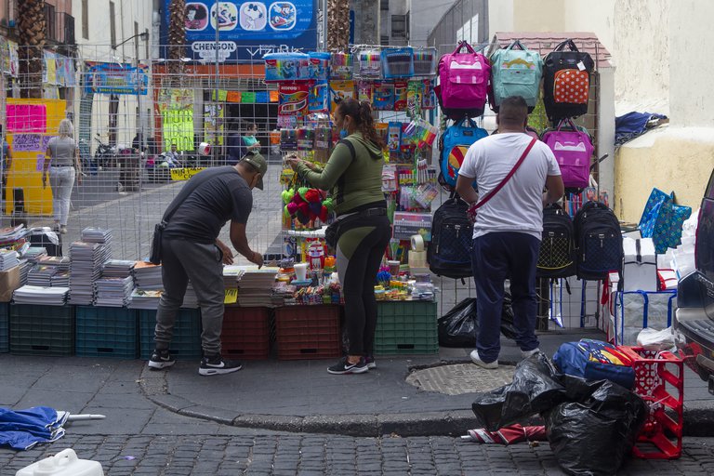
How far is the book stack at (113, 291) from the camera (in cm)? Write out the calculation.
Endpoints: (95, 290), (133, 290)
Real size ~ 29.9 cm
Size in pixels = 133 - 95 = 38 px
Focal length ~ 900 px
Distance = focal length * real size / size in pixels = 900 * 29.9 / 38 = 708.2 cm
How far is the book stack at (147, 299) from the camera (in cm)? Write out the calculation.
Endpoints: (129, 298), (159, 300)
Real size ~ 23.5 cm
Size in pixels = sqrt((159 - 129)**2 + (300 - 298)**2) = 30 px
Distance = focal length * real size / size in pixels = 900 * 23.5 / 30 = 705.0 cm
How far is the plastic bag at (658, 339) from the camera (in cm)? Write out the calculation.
Endpoints: (636, 339), (674, 338)
Real size ~ 22.8 cm
Size in pixels = sqrt((674 - 636)**2 + (339 - 338)**2) = 38 px
Distance = focal length * real size / size in pixels = 900 * 22.8 / 38 = 540.0 cm
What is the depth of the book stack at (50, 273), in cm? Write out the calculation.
Endpoints: (27, 271), (69, 271)
Real size ~ 34.0 cm
Size in pixels = 69 - 27 = 42 px
Distance = focal length * real size / size in pixels = 900 * 34.0 / 42 = 728.6 cm
